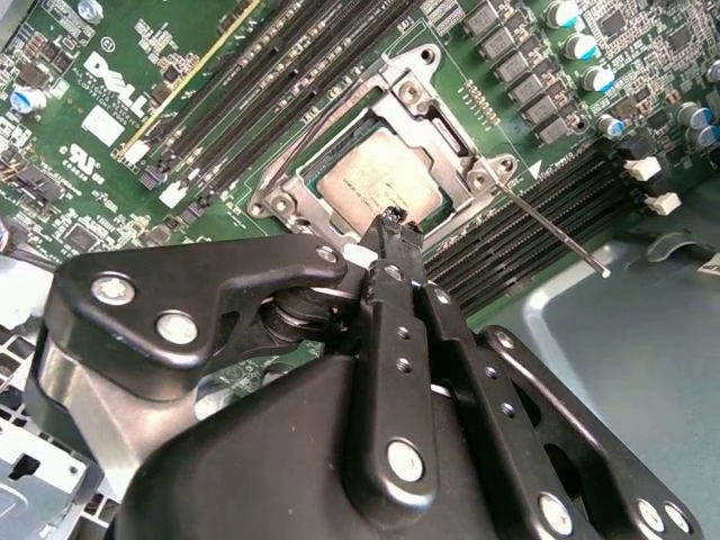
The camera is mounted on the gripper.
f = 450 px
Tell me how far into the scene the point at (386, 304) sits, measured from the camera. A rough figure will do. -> 4 in
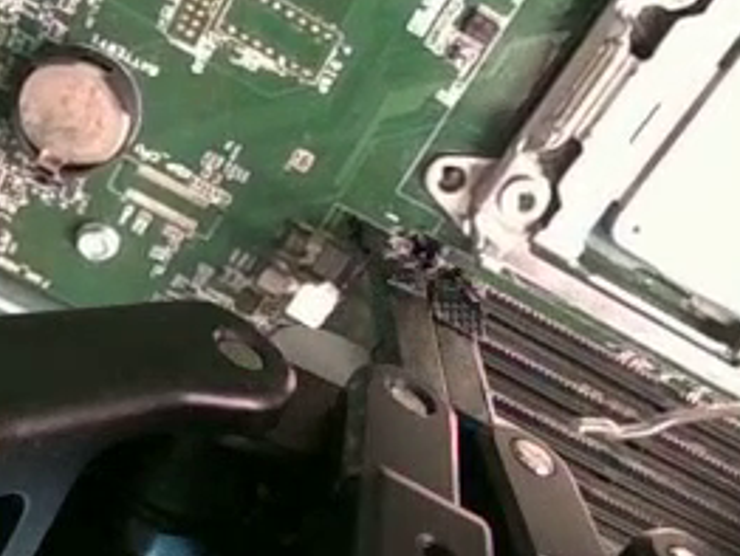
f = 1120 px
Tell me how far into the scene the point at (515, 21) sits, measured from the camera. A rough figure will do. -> 8 in
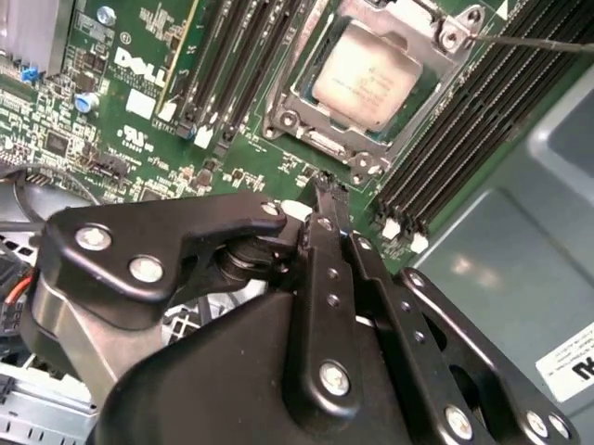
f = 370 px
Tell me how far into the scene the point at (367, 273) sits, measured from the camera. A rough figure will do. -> 4 in
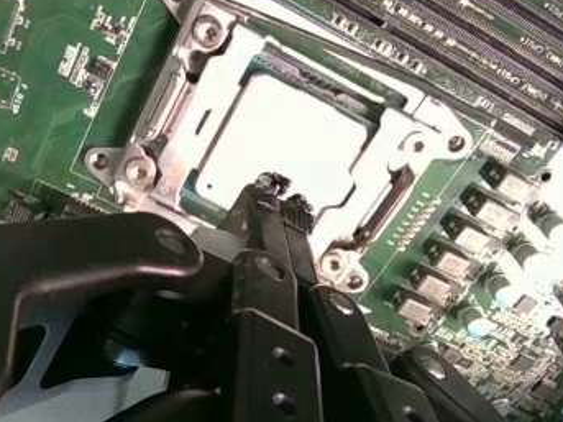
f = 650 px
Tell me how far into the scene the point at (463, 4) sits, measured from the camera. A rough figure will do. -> 7 in
